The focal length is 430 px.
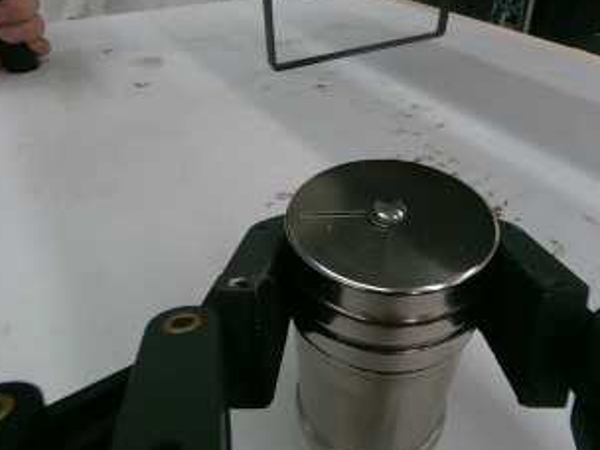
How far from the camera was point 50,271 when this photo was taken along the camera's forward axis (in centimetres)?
18.7

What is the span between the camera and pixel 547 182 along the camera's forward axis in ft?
0.73

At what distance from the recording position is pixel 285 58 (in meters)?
0.38

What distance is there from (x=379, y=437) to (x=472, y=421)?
0.202 feet

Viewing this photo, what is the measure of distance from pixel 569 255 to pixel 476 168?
0.245 feet

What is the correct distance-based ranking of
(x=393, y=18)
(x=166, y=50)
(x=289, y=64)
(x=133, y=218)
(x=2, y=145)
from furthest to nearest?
1. (x=393, y=18)
2. (x=166, y=50)
3. (x=289, y=64)
4. (x=2, y=145)
5. (x=133, y=218)

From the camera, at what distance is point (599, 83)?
326 millimetres

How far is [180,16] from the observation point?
1.623 feet

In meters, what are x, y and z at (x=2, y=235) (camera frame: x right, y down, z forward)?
(-0.133, 0.005, 0.206)

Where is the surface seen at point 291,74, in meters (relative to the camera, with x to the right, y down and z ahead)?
(-0.006, -0.123, 0.352)

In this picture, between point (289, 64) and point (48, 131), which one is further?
point (289, 64)

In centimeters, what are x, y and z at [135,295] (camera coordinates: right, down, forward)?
(-6.4, 2.7, 17.4)

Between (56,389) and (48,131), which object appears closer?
(56,389)

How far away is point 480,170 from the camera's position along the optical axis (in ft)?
0.77

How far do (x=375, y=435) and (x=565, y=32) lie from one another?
2.53 meters

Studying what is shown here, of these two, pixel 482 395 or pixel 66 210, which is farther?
pixel 66 210

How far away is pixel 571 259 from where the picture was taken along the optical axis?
17.7cm

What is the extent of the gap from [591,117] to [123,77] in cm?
35.3

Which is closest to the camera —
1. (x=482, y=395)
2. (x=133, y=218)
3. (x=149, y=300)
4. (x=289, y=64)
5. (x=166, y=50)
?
(x=482, y=395)

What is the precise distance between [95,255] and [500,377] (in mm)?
168

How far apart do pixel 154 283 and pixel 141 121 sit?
0.15 meters

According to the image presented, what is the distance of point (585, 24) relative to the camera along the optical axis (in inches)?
78.70

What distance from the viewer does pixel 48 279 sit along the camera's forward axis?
0.18m
